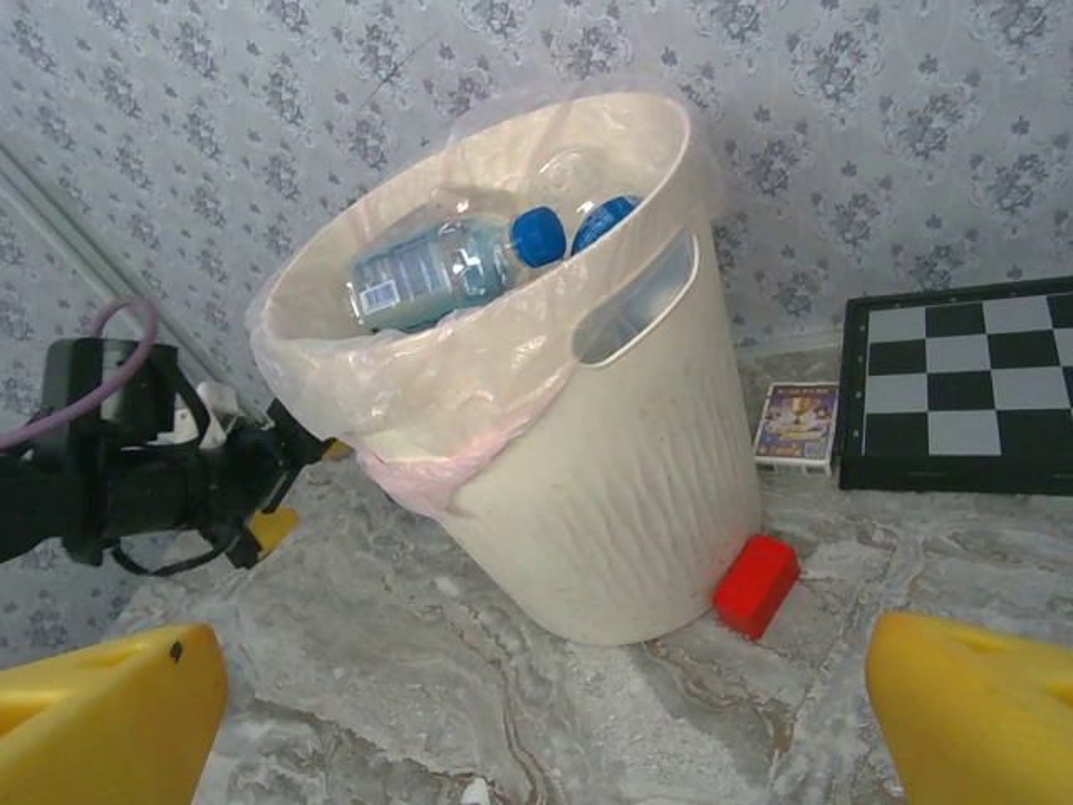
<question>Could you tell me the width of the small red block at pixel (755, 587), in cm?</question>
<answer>Close to 3.9 cm.</answer>
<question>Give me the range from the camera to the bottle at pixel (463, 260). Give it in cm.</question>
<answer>It's about 38.8 cm away.</answer>
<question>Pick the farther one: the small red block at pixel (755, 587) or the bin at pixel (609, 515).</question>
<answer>The more distant is the small red block.</answer>
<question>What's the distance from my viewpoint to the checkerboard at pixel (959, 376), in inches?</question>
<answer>Roughly 18.4 in from the viewpoint.</answer>
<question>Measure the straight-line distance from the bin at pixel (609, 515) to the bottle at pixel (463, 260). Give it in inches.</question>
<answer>That's roughly 6.7 in.</answer>
